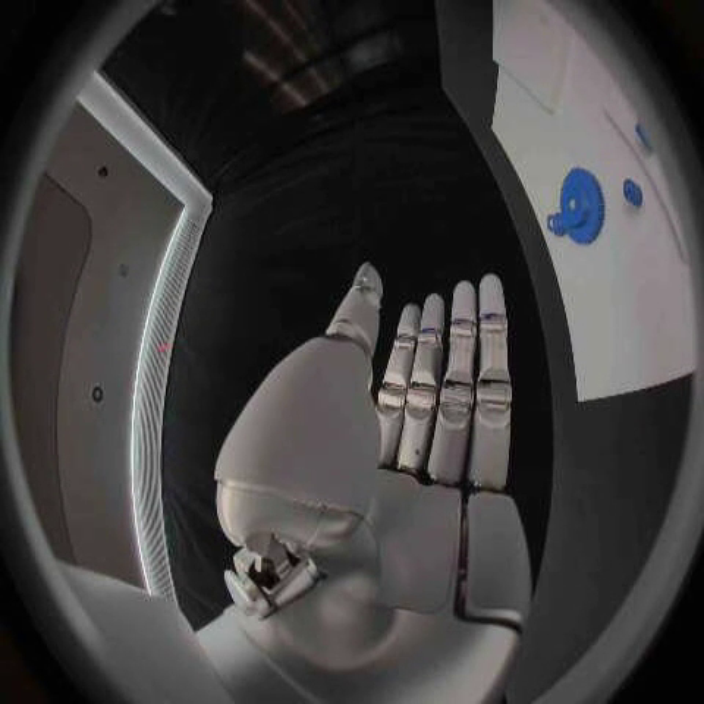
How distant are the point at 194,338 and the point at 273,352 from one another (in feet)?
2.26

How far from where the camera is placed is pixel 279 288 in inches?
32.52

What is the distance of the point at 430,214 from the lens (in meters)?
0.68

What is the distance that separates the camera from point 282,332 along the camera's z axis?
0.78 meters

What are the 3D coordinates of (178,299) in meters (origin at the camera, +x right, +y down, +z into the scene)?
(-1.303, -0.314, 1.123)

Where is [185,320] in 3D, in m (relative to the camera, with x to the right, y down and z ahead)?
(-1.141, -0.175, 1.065)

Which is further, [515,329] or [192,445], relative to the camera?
[192,445]

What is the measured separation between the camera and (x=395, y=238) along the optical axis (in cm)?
70.8

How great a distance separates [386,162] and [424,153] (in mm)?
194

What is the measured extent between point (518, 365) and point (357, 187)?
876mm

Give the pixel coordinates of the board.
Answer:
(616, 294)

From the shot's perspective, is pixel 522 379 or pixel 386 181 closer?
pixel 522 379

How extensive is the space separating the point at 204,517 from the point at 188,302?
1098mm

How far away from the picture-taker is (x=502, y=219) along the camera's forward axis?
586 mm

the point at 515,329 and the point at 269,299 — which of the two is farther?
the point at 269,299

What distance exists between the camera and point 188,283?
3.772 ft

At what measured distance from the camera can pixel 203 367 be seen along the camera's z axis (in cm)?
90.7

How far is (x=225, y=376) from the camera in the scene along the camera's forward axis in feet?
2.75
